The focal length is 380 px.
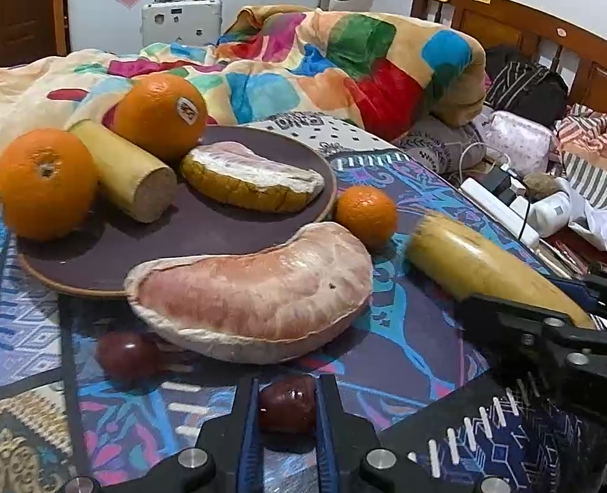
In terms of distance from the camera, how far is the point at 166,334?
0.123 metres

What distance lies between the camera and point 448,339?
160 mm

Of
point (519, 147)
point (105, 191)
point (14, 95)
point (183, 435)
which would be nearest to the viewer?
point (183, 435)

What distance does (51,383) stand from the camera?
0.120 meters

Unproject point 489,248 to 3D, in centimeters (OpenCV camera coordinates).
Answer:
(9.0, -0.1, 16.7)

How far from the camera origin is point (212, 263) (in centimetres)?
13.4

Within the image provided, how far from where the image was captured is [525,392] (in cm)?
13.7

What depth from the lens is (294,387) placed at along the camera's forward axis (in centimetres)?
11.2

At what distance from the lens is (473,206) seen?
0.262 metres

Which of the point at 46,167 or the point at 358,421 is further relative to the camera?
the point at 46,167

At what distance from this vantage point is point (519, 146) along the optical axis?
0.797 meters

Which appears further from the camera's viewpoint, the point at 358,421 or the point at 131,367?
the point at 131,367

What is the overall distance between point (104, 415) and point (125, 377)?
0.017 meters

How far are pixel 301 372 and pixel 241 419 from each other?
0.169 feet

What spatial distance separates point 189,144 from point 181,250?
0.096 metres

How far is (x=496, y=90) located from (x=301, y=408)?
1.178m

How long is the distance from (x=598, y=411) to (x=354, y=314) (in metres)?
0.099

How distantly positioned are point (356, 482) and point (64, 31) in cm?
211.9

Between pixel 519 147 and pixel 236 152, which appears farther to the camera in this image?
pixel 519 147

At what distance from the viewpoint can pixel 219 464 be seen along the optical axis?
7.2 cm

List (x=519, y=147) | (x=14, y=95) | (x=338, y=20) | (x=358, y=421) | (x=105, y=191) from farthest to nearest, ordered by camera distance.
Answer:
1. (x=519, y=147)
2. (x=338, y=20)
3. (x=14, y=95)
4. (x=105, y=191)
5. (x=358, y=421)

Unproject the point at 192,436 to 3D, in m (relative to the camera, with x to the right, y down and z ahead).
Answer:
(-0.038, 0.064, 0.112)

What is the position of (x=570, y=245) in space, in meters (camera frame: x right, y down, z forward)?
(0.542, -0.019, 0.621)
